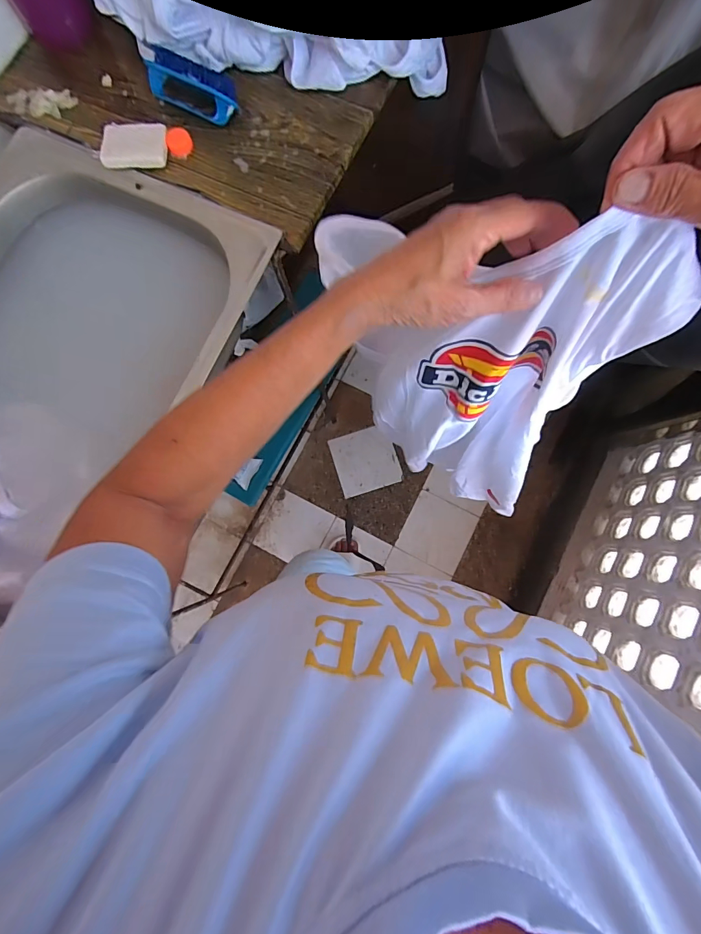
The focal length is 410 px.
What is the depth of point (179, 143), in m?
0.534
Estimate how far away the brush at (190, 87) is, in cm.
51.9
